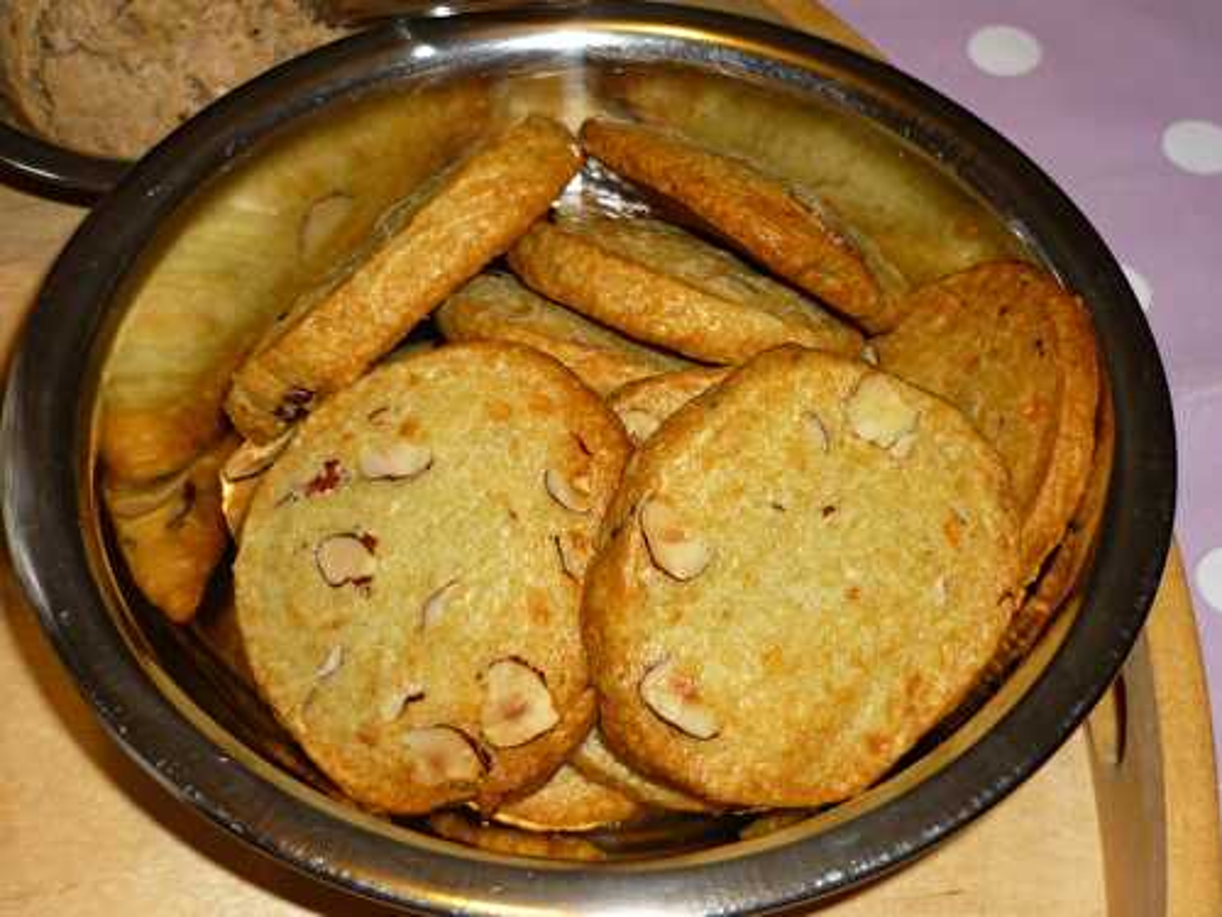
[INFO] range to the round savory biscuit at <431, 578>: 0.285m
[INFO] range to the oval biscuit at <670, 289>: 0.295m
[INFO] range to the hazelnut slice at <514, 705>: 0.276m
